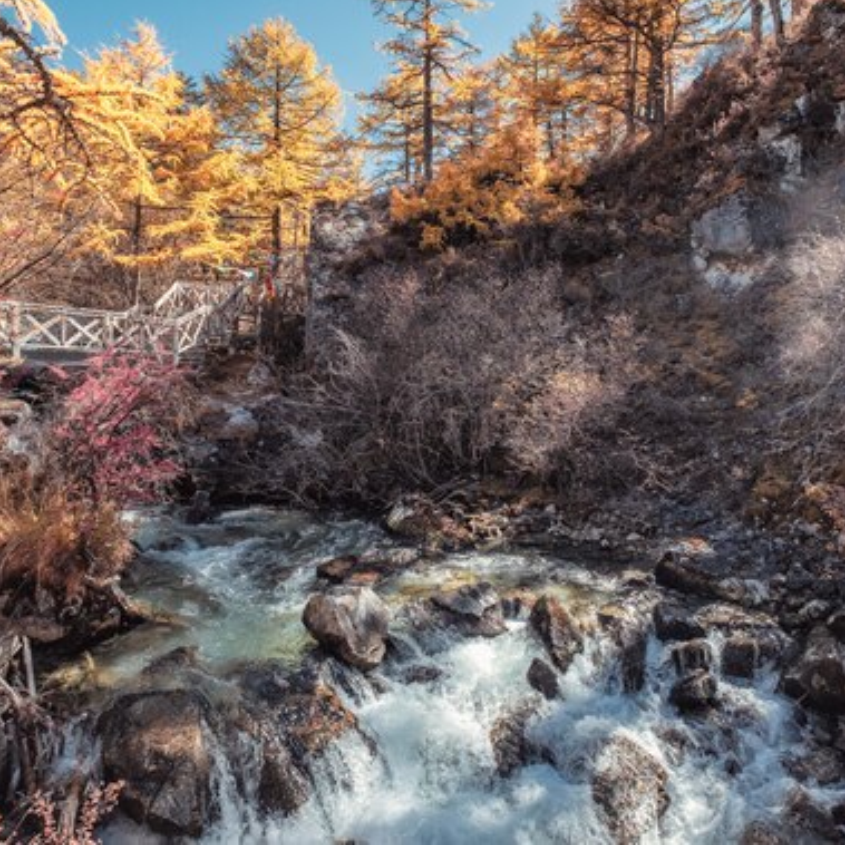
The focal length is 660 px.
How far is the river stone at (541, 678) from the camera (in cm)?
560.5
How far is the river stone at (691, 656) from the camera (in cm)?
573.0
